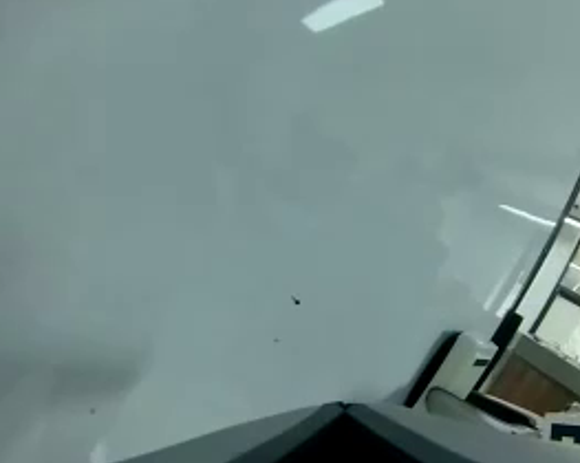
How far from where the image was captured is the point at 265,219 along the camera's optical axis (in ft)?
0.594

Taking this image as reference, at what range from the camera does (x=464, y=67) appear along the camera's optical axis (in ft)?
0.647

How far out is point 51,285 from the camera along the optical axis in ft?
0.479

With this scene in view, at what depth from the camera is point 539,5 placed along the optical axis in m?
0.206

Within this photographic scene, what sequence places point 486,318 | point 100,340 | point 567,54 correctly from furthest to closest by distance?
point 486,318
point 567,54
point 100,340

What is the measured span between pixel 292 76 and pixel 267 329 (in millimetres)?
149

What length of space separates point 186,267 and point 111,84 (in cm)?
9.3

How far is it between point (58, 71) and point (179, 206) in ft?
0.259

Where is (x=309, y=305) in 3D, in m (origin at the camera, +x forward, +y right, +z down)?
(0.217, 0.012, 0.049)

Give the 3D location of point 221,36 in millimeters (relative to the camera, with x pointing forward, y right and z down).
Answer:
(138, -32, -86)

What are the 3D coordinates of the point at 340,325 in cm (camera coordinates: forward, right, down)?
(23.6, 3.6, 6.9)

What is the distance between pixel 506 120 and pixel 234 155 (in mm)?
225

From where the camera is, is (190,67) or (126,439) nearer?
(190,67)

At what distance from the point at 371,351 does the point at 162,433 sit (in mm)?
170

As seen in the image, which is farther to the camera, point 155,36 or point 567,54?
point 567,54

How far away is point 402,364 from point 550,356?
111.8 centimetres

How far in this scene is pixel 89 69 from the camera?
0.122 metres

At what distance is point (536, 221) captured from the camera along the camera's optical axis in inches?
12.46

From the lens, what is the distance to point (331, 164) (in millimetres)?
185

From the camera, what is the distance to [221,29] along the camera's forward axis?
13.7 cm

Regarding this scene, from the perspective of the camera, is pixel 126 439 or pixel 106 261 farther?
pixel 126 439

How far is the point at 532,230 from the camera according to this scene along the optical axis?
31.9cm

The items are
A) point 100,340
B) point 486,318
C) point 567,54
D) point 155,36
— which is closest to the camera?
point 155,36
